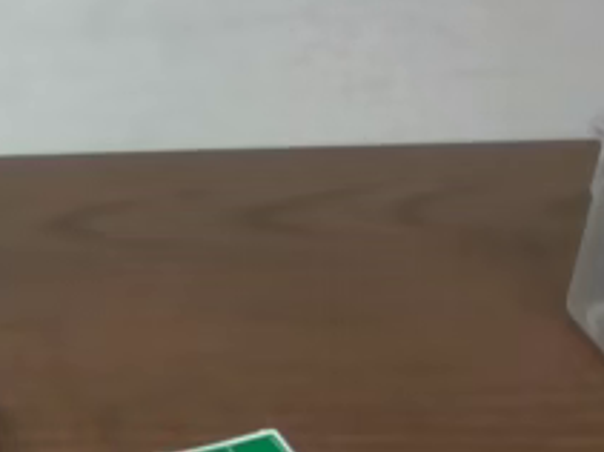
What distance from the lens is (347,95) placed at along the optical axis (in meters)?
0.644

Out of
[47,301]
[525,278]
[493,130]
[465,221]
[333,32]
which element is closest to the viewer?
[47,301]

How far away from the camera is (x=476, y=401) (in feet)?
1.377

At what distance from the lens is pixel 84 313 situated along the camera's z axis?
44.2 cm

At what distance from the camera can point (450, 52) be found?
0.652 metres

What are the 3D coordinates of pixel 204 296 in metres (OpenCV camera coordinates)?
(-0.050, 0.035, 0.469)

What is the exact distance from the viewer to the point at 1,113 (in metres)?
0.578

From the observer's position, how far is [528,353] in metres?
0.460

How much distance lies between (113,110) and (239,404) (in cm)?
27.2

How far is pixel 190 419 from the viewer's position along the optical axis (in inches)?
15.03

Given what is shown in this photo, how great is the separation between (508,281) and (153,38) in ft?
0.843

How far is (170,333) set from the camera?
0.436 metres

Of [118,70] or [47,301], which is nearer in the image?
[47,301]

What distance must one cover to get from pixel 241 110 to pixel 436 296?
203mm

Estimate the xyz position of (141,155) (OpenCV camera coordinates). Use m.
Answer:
(-0.107, -0.046, 0.613)

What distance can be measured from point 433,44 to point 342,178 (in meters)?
0.111

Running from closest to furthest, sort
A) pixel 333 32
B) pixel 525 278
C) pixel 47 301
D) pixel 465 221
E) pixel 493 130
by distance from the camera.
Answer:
pixel 47 301 → pixel 525 278 → pixel 465 221 → pixel 333 32 → pixel 493 130

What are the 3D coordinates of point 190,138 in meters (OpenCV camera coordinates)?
(-0.076, -0.058, 0.625)

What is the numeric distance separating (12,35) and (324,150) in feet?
0.730

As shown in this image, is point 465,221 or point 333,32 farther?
point 333,32

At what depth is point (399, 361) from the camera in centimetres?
43.9

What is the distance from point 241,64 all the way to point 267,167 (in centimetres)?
6.8

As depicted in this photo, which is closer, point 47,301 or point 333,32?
point 47,301
